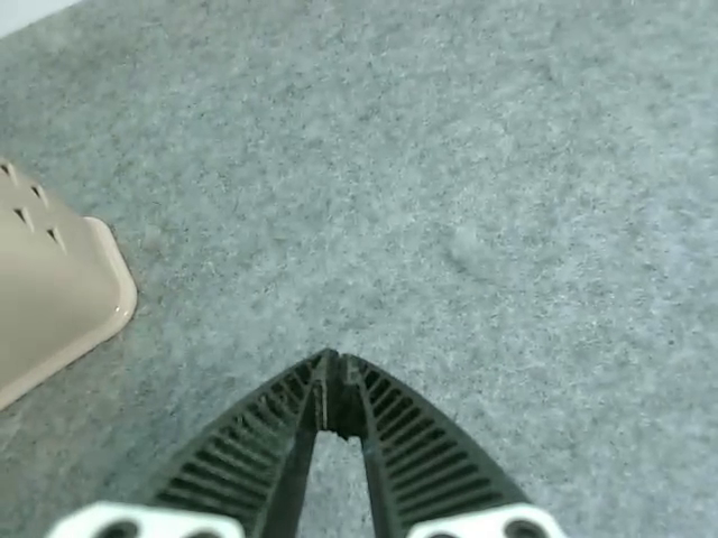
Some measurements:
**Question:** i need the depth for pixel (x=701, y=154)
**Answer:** Approximately 21.4cm

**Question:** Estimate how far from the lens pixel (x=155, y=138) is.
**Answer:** Approximately 27.8cm

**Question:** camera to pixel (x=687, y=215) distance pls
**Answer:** Approximately 20.1cm

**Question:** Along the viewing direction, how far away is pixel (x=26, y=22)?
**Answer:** Approximately 34.6cm

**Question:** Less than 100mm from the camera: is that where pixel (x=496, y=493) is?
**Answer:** Yes

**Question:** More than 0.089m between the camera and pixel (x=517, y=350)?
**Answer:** Yes

